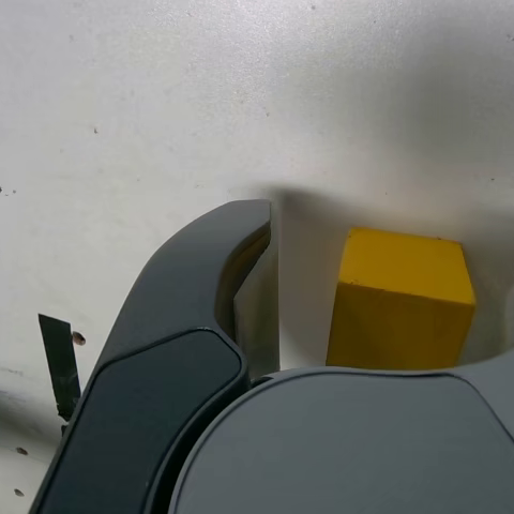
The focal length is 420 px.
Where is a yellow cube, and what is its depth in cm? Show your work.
Position in the image: (405, 300)
Edge pixels: (336, 295), (472, 315)
Size in pixels = sqrt((472 - 336)^2 + (315 - 295)^2) = 137 px
Physical size: about 3.6 cm
Depth = focal length * physical size / size in pixels = 420 * 3.6 / 137 = 11.0 cm
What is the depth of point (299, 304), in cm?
17.4
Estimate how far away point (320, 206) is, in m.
0.150
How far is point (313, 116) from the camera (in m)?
0.136
